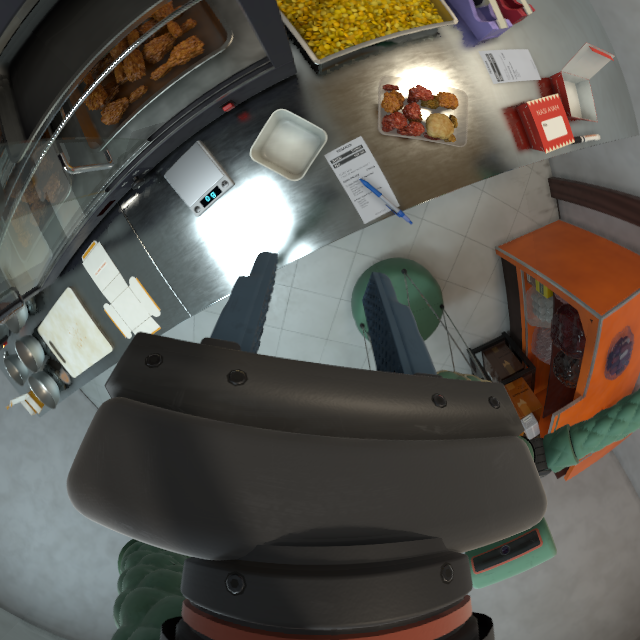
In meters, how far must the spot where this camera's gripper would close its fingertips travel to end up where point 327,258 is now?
1.419

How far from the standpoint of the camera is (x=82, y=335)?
0.675 metres

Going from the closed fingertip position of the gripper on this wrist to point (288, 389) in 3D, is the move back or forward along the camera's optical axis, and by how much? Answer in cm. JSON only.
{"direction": "back", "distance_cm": 9.1}

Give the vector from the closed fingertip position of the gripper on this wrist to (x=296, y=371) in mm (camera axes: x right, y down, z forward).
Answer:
(-7, 35, -86)

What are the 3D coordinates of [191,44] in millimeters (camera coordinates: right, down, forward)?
(-206, -443, 254)

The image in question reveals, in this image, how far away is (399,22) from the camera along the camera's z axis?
29.3 centimetres

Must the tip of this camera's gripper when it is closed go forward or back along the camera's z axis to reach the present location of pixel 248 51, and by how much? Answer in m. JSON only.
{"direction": "forward", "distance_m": 0.145}

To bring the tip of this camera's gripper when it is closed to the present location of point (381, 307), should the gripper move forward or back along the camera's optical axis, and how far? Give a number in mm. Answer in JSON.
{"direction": "back", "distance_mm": 27}

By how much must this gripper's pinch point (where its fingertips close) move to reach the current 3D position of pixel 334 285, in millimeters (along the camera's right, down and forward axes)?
(83, -178, 1463)

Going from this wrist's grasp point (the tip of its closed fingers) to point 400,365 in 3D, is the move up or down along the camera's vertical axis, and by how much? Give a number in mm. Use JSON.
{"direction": "down", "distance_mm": 39}

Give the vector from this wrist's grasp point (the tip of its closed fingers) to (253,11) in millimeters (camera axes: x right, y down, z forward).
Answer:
(-69, -292, 0)

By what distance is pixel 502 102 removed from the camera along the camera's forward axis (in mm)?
373

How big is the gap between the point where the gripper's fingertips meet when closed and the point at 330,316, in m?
1.567

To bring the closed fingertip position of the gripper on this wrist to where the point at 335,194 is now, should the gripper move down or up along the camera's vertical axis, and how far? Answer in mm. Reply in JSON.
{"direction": "up", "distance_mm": 222}

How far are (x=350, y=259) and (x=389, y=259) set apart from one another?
0.219 m

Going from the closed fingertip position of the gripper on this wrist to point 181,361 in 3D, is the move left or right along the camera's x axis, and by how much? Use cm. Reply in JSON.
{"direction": "left", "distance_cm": 3.3}

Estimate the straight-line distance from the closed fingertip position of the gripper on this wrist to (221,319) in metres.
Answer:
0.073

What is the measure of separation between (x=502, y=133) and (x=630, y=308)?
1014 millimetres

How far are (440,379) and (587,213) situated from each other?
192.1 cm

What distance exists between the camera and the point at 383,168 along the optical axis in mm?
476
